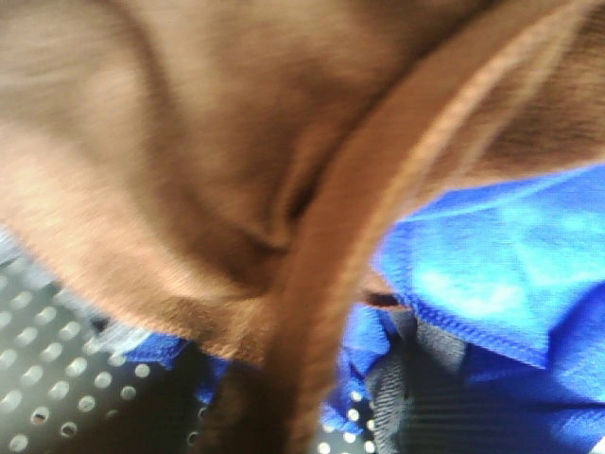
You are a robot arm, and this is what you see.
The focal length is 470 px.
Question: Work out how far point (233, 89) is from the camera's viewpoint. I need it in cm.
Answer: 13.2 cm

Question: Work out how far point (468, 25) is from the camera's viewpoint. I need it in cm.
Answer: 12.1 cm

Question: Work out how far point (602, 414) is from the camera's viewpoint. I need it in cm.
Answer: 15.3 cm

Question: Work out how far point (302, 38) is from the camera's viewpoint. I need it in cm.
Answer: 12.6 cm

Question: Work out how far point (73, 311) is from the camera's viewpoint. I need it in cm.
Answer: 18.8 cm

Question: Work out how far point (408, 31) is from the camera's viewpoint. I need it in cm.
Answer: 12.4 cm

